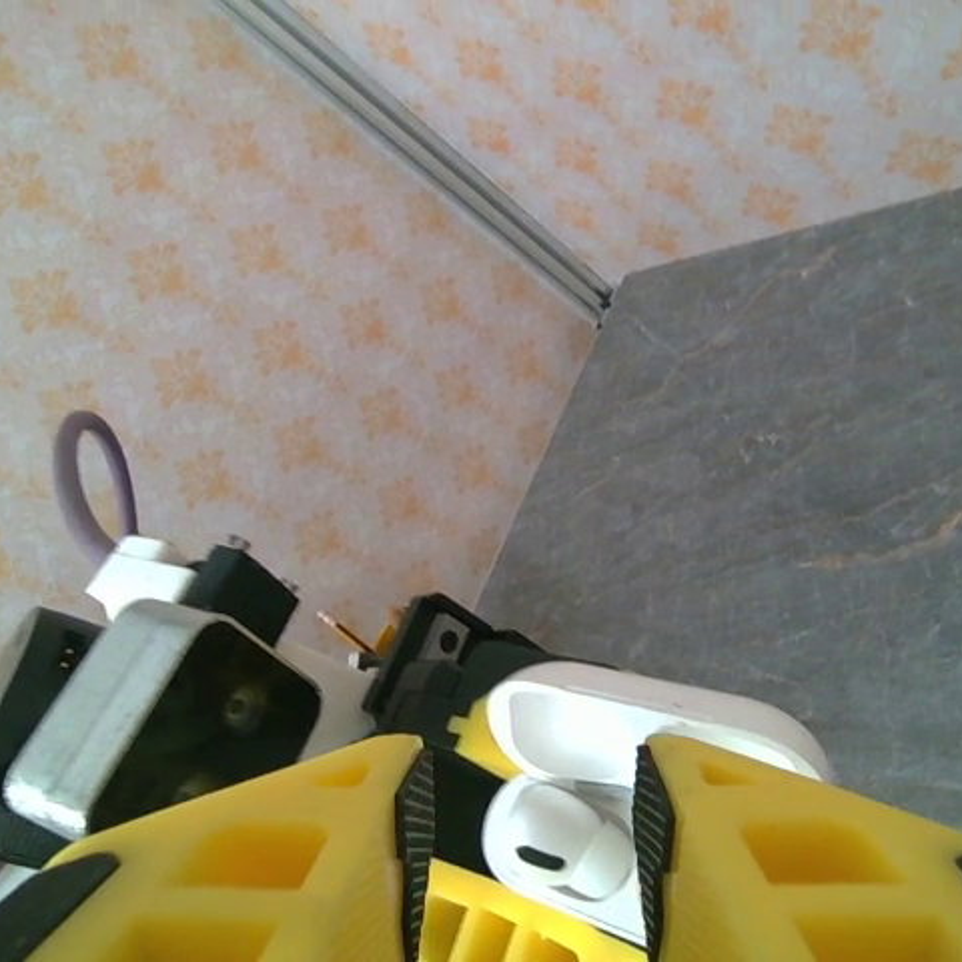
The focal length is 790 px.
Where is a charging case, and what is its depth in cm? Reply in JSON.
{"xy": [570, 722], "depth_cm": 13.6}
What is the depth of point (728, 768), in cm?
7.9
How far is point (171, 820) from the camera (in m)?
0.068
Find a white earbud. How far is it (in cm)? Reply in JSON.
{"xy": [560, 842], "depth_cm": 12.9}
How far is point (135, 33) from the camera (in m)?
0.679
